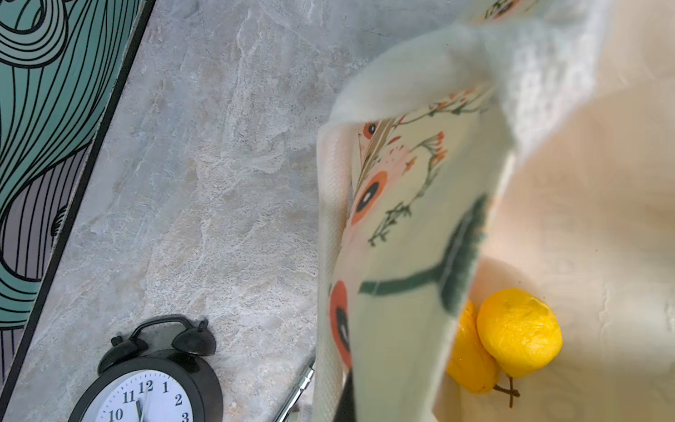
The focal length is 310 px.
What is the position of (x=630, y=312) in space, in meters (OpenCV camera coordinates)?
(0.212, 0.068, 0.204)

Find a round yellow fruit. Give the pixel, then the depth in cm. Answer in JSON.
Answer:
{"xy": [518, 331], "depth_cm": 20.8}

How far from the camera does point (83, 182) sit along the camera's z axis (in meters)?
0.365

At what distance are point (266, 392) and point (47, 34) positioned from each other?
420mm

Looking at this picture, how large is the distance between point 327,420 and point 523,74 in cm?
7.5

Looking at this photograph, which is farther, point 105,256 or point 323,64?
point 323,64

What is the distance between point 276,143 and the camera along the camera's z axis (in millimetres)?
364

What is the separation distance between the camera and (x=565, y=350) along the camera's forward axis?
22.4 centimetres

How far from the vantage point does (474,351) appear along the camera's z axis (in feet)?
0.778

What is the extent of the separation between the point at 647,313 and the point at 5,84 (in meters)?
0.579

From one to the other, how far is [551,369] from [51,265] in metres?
0.486

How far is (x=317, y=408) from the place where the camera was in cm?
8.0

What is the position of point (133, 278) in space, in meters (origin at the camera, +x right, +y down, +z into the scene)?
(-0.202, 0.063, 0.325)

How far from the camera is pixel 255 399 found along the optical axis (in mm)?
294

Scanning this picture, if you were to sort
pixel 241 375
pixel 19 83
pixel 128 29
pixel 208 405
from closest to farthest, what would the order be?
1. pixel 208 405
2. pixel 241 375
3. pixel 19 83
4. pixel 128 29

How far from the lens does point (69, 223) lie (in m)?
0.355

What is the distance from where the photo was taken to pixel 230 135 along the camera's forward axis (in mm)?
367

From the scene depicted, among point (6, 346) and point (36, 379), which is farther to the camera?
point (6, 346)
